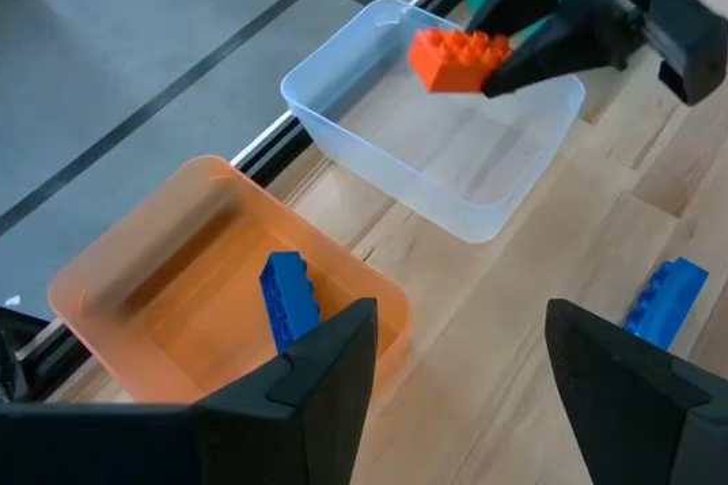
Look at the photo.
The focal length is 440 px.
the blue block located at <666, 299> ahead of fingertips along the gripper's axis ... 5 inches
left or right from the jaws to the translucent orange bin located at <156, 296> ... left
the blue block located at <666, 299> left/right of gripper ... right
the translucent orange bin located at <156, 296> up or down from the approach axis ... down
